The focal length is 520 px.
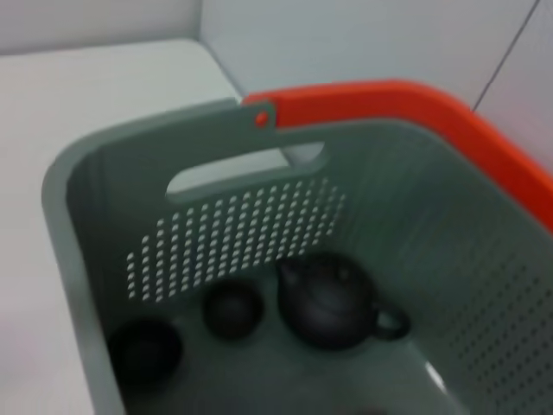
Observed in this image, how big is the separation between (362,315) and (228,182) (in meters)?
0.14

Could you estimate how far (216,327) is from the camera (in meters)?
0.40

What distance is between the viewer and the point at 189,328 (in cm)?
40.3

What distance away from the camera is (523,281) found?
33.0 cm

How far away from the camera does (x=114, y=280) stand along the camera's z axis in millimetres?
340

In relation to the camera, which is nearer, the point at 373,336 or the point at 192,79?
the point at 373,336

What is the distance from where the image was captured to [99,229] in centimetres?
29.8

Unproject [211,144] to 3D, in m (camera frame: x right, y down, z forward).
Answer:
(-0.041, -0.038, 0.307)

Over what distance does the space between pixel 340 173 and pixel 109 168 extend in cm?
17.5

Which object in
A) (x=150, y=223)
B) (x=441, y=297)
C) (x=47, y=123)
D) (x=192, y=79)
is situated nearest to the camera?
(x=150, y=223)

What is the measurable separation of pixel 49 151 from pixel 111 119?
7.5 cm

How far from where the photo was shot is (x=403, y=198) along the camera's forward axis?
0.40 m

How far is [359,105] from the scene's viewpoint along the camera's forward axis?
35.0 centimetres

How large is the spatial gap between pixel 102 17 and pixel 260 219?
1.240 feet

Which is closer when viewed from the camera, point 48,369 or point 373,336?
point 48,369

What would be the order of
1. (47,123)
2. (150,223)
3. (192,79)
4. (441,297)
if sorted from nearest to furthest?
(150,223) → (441,297) → (47,123) → (192,79)

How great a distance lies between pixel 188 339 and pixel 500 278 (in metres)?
0.23

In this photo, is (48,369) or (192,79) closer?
(48,369)

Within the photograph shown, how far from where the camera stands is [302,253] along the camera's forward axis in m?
0.44

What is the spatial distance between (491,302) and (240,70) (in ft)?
1.35

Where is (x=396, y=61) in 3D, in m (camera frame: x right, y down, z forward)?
(0.091, -0.118, 0.417)

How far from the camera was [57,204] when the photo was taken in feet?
0.79

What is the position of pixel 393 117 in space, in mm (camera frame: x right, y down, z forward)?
(78, -65, 365)
